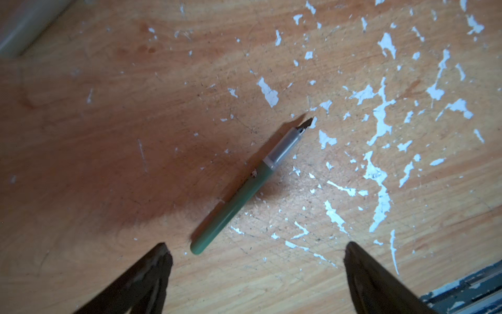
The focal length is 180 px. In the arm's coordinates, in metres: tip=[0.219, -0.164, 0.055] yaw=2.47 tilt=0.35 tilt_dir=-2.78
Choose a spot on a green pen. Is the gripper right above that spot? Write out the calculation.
Green pen: at (238, 195)
Spot straight below the gripper: (244, 212)
Offset right in the image ≈ -0.004 m
Offset up in the image ≈ 0.017 m
Image right, in the arm's axes = (cos(yaw), sin(yaw)) = (cos(2.47), sin(2.47)) = (-0.783, 0.622)
Image up, in the arm's axes = (-sin(yaw), cos(yaw)) = (-0.622, -0.783)
Move = offset right · image right + offset up · image up = -0.004 · (-0.783, 0.622) + 0.017 · (-0.622, -0.783) = (-0.007, -0.016) m
New position = tip + move = (0.219, -0.164) + (-0.007, -0.016) = (0.212, -0.180) m
Distance to move = √((-0.007)² + (-0.016)²) = 0.017 m
Lined up (within 0.02 m)? 0.017 < 0.02, so yes
